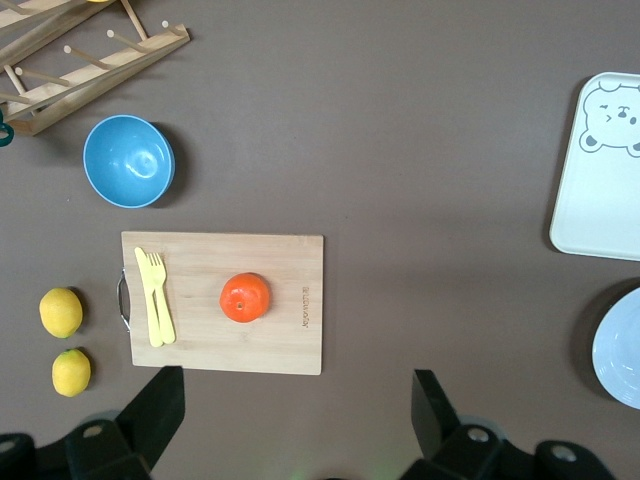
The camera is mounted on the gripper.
Looking through the camera, the point at <75, 186> is about 62.7 cm away.
In this image, the depth of the point at <607, 72> is roughly 55.5 cm.
The z-distance from the camera to the point at <301, 396> is 67.3 cm.
The camera is separated from the point at <414, 45> by 56.2 cm.
The camera depth at the point at <465, 177> is 59.3 cm.
The point at <543, 178> sits 58.7 cm from the camera.
By my estimate, the point at <594, 89> is 55.8 cm from the camera.
